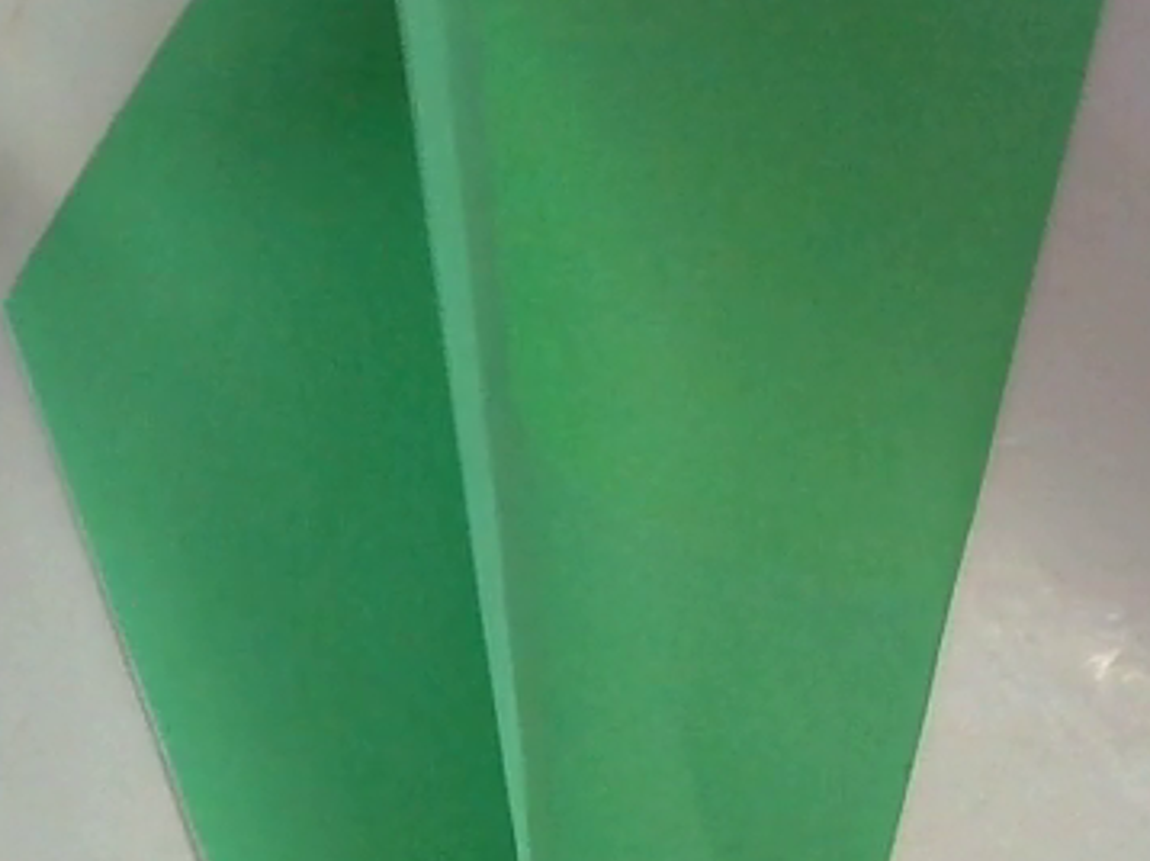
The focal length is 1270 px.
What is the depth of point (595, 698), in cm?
11.1
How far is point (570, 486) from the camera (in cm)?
11.9
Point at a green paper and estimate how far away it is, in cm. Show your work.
Location: (753, 40)
Edges: (36, 259), (974, 494)
Span in pixels = sqrt((974 - 36)^2 + (494 - 259)^2) = 967 px
Physical span: about 9.8 cm
Depth = focal length * physical span / span in pixels = 1270 * 9.8 / 967 = 12.9 cm
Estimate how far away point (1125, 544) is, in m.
0.12
